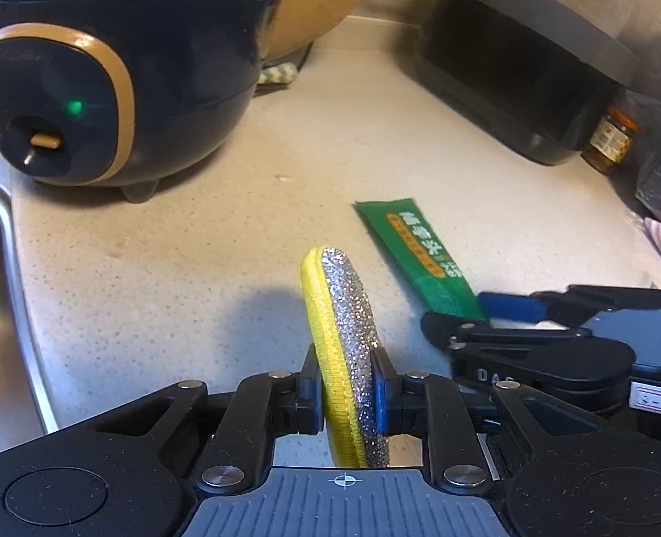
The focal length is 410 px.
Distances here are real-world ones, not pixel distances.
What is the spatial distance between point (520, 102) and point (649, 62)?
551 millimetres

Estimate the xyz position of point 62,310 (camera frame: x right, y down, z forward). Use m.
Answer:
(-0.159, 0.026, 0.207)

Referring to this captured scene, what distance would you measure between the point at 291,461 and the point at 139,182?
0.201 m

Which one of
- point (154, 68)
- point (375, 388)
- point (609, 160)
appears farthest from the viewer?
point (609, 160)

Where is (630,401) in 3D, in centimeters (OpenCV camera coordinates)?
(11.5, 5.3, 12.1)

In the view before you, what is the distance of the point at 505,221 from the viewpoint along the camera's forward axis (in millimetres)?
394

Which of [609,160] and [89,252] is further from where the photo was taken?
[609,160]

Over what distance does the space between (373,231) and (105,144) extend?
207mm

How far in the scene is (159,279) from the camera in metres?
0.242

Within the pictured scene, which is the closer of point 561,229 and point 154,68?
point 154,68

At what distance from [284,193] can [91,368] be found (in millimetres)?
200

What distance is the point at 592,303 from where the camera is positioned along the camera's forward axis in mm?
203

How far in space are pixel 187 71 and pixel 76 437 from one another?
0.200 m

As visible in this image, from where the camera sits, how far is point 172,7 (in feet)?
0.548

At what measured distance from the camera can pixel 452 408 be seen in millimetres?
84

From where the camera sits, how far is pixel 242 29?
0.693 feet

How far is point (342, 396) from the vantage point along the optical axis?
114 millimetres

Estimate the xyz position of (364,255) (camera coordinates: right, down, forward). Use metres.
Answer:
(0.025, -0.010, 0.304)

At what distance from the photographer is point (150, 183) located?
27.1 cm

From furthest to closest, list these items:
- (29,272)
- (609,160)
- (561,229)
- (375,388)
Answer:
(609,160) → (561,229) → (29,272) → (375,388)

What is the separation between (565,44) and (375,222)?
0.372 meters

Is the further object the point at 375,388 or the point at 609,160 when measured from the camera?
the point at 609,160

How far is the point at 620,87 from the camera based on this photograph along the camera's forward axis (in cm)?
43.9
